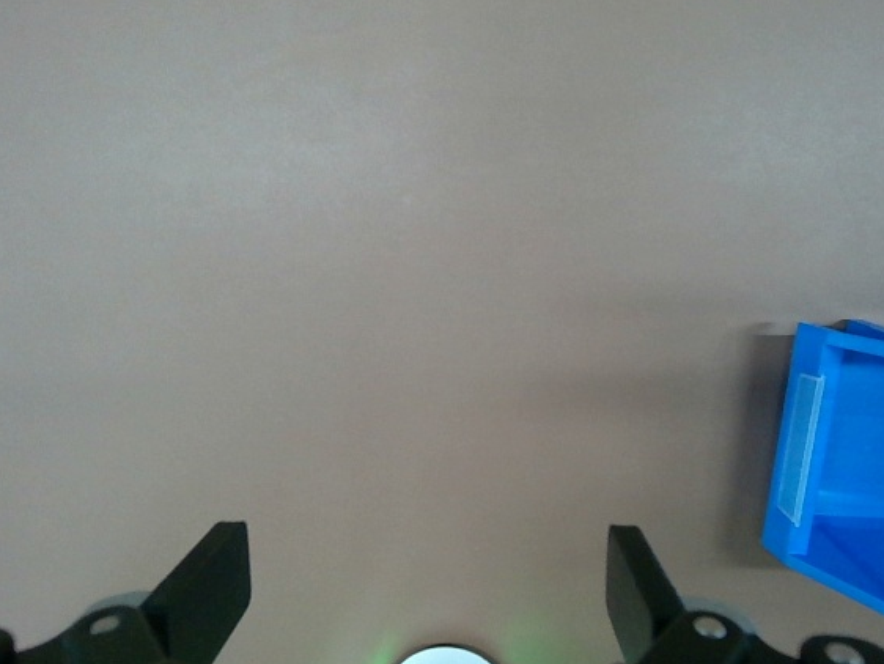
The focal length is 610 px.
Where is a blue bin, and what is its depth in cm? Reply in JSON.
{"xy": [865, 509], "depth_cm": 66.3}
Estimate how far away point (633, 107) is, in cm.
58.5
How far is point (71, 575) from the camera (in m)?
0.71
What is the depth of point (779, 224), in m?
0.60
